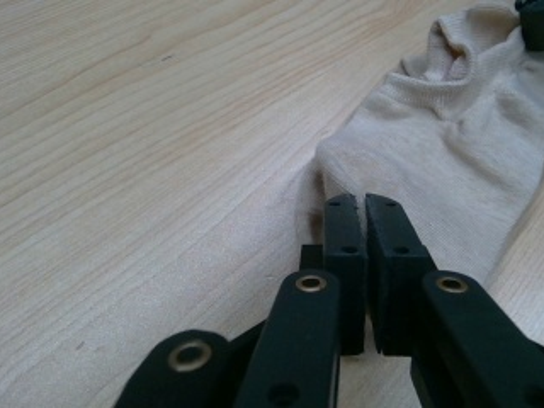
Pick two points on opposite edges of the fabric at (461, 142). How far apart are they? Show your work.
Physical span ~ 8.9 cm
Edge pixels: (365, 102), (542, 176)
Span in the image = sqrt((542 - 365)**2 + (176 - 102)**2) = 192 px
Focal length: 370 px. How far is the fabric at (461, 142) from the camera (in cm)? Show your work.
Distance from the camera = focal length * physical span / span in the image = 370 * 8.9 / 192 = 17.2 cm
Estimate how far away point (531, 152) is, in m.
0.170
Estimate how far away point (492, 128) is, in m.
0.173
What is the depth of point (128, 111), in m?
0.176
